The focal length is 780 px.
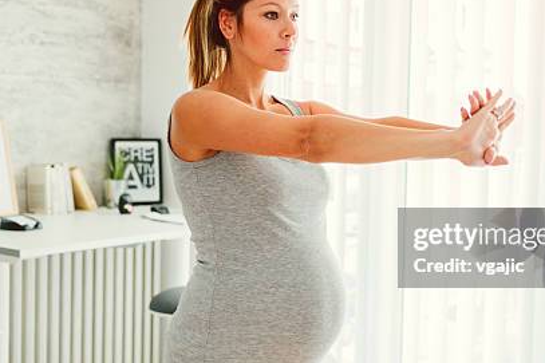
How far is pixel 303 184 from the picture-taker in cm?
139

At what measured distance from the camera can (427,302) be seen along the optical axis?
2750 mm

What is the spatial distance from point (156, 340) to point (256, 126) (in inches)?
95.5

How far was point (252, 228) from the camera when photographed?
1.33 meters

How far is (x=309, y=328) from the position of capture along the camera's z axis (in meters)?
1.37

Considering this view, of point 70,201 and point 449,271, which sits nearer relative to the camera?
point 449,271

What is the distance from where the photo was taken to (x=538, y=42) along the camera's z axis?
2.44m

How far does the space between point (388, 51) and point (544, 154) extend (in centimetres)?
68

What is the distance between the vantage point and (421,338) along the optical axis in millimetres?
2787

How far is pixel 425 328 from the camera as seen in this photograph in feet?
9.11

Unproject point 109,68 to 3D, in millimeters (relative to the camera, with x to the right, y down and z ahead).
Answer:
(-722, -499, 3508)

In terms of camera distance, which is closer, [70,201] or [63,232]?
[63,232]

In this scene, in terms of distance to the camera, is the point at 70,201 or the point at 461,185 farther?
the point at 70,201

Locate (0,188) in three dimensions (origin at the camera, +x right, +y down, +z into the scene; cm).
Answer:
(-102, 2, 302)

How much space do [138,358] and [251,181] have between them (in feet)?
7.39

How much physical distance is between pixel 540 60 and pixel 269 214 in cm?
146

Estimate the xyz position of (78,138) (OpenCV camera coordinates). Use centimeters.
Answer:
(-83, -18, 340)

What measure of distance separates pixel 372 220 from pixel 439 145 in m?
1.64

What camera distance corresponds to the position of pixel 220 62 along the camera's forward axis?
59.4 inches

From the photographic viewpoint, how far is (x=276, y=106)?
1.56 metres

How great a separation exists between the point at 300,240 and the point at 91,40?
231 cm

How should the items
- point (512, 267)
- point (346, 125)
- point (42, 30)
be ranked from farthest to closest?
point (42, 30), point (512, 267), point (346, 125)

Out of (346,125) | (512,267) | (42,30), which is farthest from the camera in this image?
(42,30)
